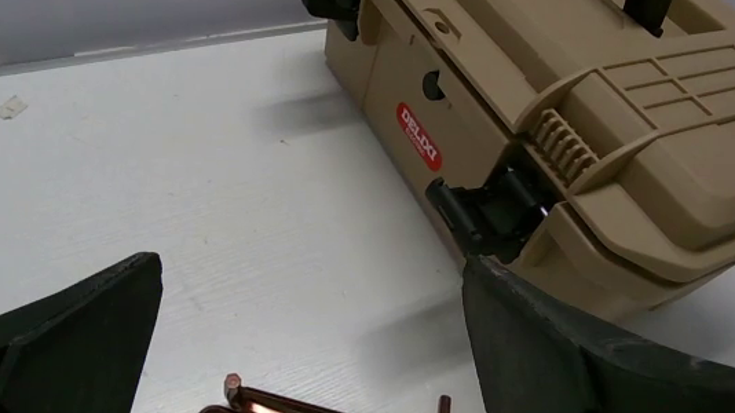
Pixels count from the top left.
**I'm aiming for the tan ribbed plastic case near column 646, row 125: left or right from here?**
Right.

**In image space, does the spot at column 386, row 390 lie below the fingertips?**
Yes.

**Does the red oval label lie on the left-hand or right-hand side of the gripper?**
Right.

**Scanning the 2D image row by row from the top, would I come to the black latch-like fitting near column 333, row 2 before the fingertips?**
Yes.

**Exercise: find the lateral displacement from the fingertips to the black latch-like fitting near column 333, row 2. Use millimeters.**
Right 8 millimeters.

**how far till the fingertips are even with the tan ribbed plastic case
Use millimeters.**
138 millimeters.

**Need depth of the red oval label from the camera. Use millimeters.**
487 millimeters.

